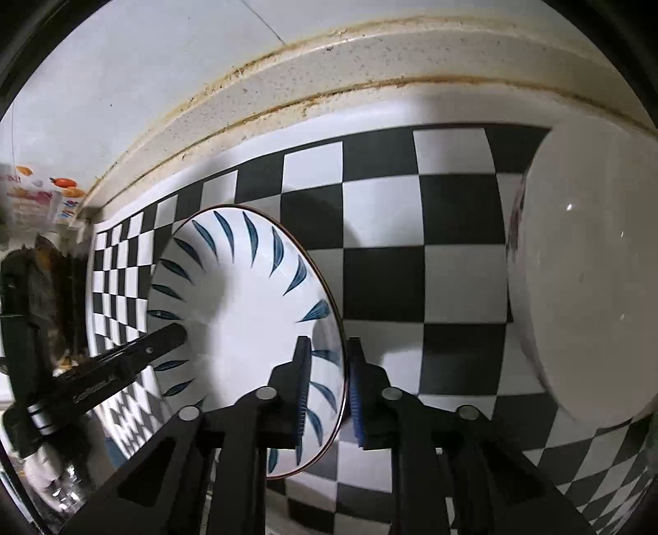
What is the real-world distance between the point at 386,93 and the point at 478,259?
0.381 feet

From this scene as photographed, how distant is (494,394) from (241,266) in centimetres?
16.8

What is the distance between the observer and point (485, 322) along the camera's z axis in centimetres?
10.6

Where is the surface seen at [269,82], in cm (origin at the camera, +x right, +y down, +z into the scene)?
(-4.0, -13.4, 13.0)

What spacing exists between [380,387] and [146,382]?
11.48 inches

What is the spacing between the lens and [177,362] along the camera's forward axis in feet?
0.585

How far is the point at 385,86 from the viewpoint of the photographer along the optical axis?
12.6cm

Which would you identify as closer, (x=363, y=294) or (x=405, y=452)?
(x=405, y=452)

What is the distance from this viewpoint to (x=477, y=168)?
108mm

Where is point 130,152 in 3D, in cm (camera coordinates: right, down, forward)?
(-22.9, -14.7, 19.8)

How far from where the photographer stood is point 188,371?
7.09 inches

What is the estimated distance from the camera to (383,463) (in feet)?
0.400

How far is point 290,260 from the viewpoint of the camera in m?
0.142

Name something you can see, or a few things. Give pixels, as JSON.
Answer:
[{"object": "white dishes", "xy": [584, 280]}]

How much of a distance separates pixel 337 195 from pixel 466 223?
7.2 centimetres

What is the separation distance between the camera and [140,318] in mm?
232

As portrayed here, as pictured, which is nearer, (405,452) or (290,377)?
(405,452)
